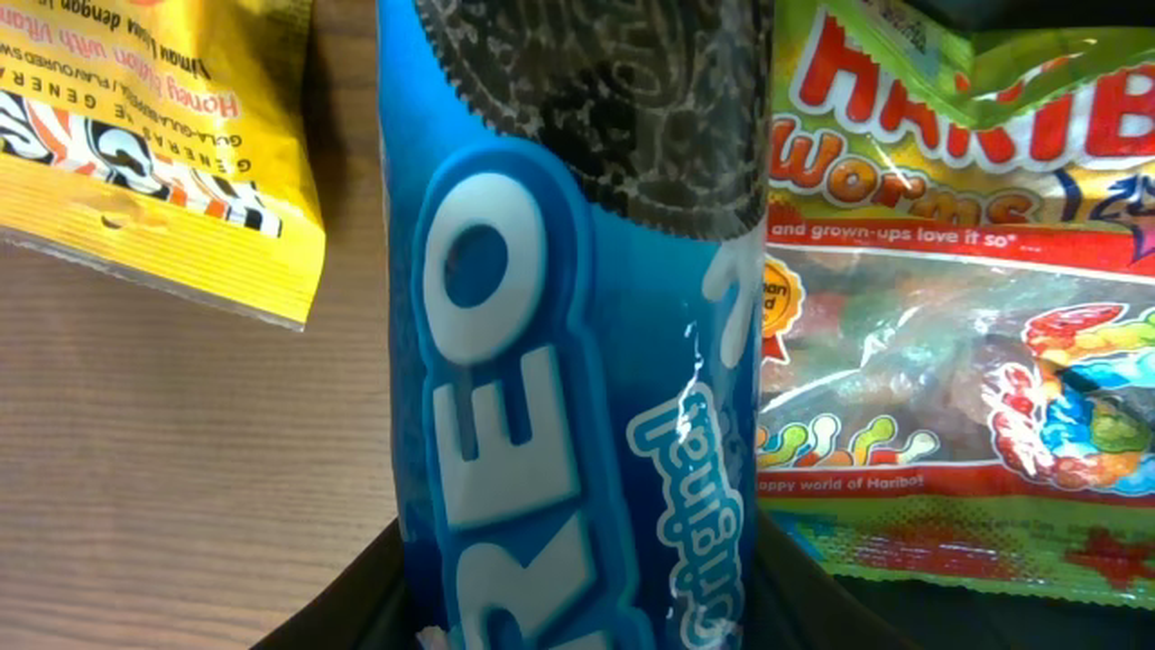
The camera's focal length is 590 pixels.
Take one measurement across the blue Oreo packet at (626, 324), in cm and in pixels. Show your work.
Physical size ≈ 3.9 cm
Edges: (390, 324), (755, 324)
Size in pixels = 755 - 390 = 365 px
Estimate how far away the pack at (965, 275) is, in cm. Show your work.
Physical size ≈ 13.7 cm
Edges: (953, 583), (976, 35)
Size in pixels = √((976 - 953)² + (583 - 35)²) = 548 px
Distance from the camera = focal length · physical size / size in pixels = 590 · 13.7 / 548 = 14.8 cm
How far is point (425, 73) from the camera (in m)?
0.056
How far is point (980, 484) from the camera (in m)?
0.153
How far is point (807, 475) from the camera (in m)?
0.160
